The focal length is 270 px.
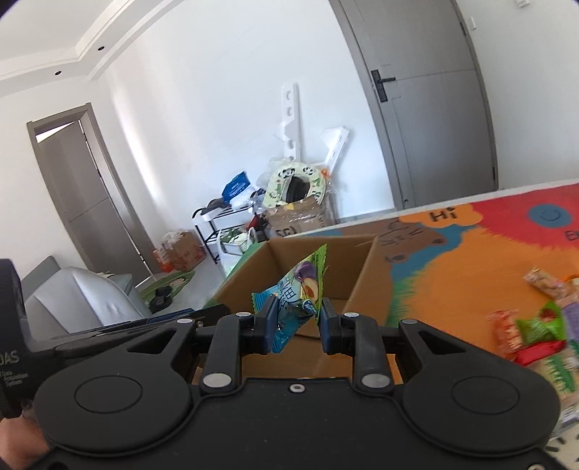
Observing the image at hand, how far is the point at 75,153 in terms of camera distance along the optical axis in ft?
6.246

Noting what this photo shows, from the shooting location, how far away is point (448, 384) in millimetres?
50

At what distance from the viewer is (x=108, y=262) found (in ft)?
7.473

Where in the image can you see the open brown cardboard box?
(362, 268)

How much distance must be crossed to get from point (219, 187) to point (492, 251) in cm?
217.7

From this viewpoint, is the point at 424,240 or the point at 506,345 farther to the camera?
the point at 424,240

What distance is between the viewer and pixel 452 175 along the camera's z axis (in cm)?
170.3

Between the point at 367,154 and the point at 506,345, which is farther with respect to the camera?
the point at 367,154

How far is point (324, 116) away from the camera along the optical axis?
1735mm

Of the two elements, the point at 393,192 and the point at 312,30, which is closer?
the point at 312,30

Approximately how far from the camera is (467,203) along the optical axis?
0.470 meters

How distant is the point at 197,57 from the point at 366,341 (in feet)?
7.573

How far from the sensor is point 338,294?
355 mm

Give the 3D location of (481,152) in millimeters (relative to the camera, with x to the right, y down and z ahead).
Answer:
(1331, -630, 1551)

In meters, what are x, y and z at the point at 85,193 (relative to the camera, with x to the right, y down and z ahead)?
(-2.106, -0.457, 2.055)

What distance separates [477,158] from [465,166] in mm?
116

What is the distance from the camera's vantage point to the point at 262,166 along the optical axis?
203.6 centimetres

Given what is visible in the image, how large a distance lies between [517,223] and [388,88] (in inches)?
61.17
